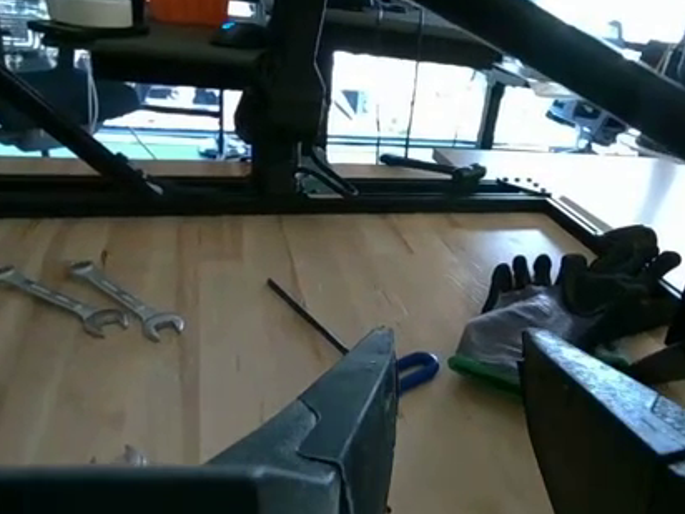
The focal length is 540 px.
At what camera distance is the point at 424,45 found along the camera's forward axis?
36.40 inches

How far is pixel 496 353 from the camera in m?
0.383

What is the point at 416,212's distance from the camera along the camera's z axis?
2.248 feet

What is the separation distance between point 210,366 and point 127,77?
638 mm

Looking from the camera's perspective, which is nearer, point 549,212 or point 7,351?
point 7,351

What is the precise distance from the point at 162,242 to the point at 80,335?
156 millimetres

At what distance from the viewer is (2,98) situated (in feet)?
1.765

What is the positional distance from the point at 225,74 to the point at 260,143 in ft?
1.077

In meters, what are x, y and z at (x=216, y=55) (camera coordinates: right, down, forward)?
(-0.193, -0.315, 0.874)

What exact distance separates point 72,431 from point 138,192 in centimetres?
31.7

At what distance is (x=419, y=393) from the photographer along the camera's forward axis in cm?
38.7

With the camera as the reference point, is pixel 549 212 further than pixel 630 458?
Yes

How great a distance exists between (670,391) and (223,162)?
1.941ft

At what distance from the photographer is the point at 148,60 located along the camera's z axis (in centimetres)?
86.2

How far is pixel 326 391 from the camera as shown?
0.078 metres

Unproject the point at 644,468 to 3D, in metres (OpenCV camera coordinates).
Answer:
(0.034, 0.024, 0.056)

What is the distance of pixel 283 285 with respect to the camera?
1.659 ft

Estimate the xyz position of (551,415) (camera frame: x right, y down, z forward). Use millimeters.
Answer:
(34, 26, 84)

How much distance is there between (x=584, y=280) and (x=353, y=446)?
0.481 metres

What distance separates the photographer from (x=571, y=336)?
41.0cm

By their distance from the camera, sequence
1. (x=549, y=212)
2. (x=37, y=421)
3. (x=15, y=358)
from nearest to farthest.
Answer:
(x=37, y=421), (x=15, y=358), (x=549, y=212)

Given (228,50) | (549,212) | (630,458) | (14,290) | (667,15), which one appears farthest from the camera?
(667,15)

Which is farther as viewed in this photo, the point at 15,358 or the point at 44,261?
the point at 44,261
